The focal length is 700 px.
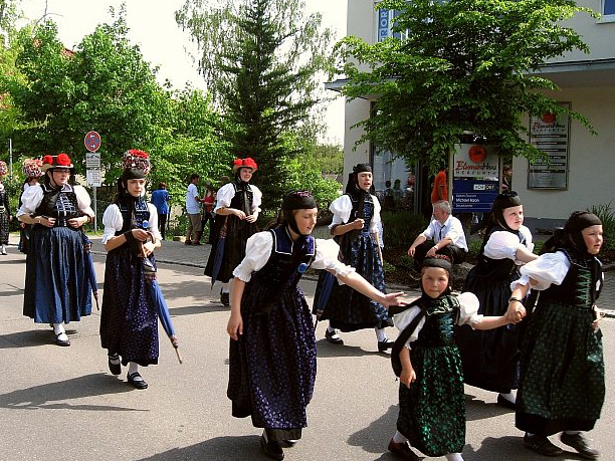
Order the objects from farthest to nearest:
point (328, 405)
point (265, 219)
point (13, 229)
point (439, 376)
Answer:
point (13, 229), point (265, 219), point (328, 405), point (439, 376)

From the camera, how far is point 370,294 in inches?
169

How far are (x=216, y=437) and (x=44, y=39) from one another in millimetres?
22218

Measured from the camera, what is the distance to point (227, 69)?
22374 mm

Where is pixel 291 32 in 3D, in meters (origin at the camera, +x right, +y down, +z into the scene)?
(-0.56, -7.05, 25.00)

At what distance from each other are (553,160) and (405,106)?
693 cm

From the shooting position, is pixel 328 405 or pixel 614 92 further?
pixel 614 92

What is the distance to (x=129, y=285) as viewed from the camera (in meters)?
5.97

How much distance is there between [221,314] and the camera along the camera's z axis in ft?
30.1

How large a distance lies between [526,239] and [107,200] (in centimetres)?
2246

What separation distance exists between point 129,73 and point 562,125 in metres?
14.5

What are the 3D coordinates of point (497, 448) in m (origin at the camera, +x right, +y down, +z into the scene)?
(1.26, 1.44, 4.66)

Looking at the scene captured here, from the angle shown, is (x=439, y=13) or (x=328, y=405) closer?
(x=328, y=405)

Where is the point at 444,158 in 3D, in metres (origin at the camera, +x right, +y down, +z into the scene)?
(2.39, -1.26, 12.23)

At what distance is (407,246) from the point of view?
1390 cm

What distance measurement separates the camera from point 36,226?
7546 mm

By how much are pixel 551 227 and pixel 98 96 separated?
14.7 meters

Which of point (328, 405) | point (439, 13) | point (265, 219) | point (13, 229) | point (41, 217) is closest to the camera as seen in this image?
point (328, 405)

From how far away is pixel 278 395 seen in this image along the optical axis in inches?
172

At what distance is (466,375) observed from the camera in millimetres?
5347

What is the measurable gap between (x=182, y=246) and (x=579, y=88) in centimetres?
1058

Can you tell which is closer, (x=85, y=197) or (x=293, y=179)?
(x=85, y=197)

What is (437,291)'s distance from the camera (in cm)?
404
